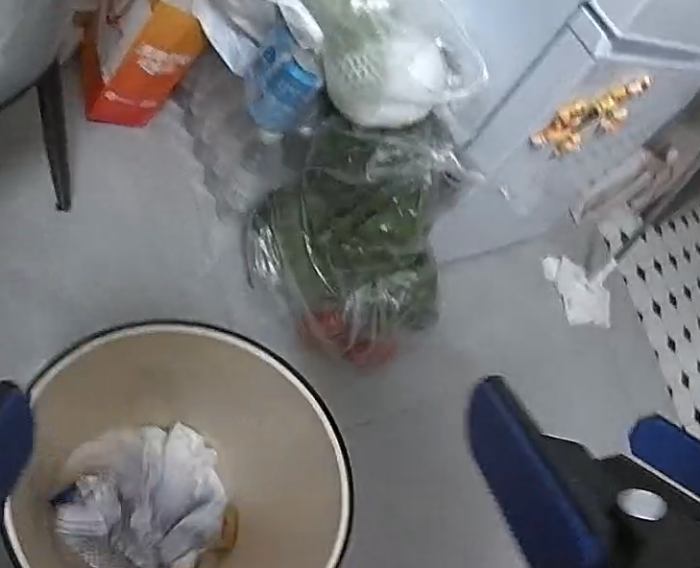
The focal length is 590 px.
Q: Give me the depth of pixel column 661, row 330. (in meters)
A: 1.342 meters
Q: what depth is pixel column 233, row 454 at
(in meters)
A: 0.557 meters
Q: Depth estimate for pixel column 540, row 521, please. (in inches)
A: 3.6 inches
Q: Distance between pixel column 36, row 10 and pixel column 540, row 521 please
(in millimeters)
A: 505 millimeters
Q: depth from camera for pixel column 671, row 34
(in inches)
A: 24.1 inches
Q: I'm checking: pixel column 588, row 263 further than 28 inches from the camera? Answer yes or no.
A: yes
